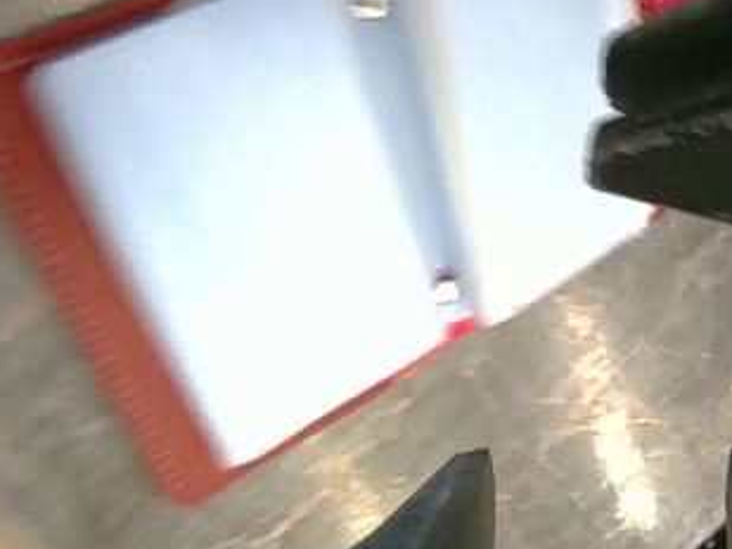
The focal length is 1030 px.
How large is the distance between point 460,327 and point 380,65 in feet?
0.237

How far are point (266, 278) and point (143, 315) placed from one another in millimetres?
25

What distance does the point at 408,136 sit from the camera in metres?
0.233

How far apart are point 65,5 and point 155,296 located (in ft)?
0.186

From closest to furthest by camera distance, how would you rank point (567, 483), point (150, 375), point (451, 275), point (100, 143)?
point (100, 143), point (150, 375), point (451, 275), point (567, 483)

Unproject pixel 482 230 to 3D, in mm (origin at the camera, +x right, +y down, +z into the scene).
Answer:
(29, -11, 251)

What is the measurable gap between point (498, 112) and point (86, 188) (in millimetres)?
90

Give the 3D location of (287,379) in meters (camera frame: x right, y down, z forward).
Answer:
(-0.016, 0.024, 0.239)

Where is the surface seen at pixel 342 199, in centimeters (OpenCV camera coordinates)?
(-0.4, -1.6, 23.0)

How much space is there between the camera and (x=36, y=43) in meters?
0.201

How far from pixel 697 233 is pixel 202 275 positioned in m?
0.160

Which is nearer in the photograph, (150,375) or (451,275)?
(150,375)

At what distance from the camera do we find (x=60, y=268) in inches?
8.44

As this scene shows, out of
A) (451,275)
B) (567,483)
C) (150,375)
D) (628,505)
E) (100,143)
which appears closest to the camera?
(100,143)

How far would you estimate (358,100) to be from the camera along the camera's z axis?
22.4 cm

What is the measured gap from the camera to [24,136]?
0.669 ft

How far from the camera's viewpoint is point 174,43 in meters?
0.201

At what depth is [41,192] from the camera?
0.209 metres

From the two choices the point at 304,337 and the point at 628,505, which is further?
the point at 628,505

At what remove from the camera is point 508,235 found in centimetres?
25.6

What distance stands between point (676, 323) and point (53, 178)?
0.626ft

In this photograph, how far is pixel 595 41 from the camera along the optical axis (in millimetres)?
251

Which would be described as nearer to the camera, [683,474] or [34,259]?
[34,259]
